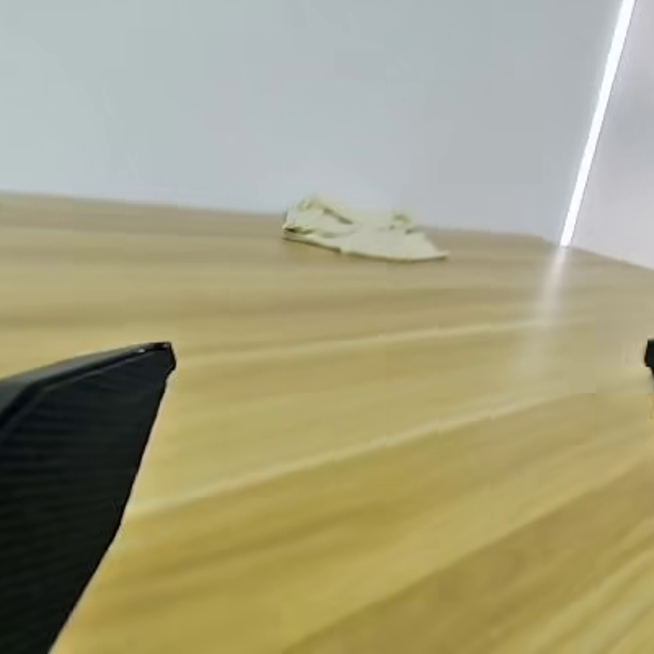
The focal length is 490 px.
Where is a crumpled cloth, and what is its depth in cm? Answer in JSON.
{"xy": [357, 232], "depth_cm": 68.3}
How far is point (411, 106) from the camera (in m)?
0.787
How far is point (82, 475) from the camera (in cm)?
7.0
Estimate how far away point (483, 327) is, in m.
0.437
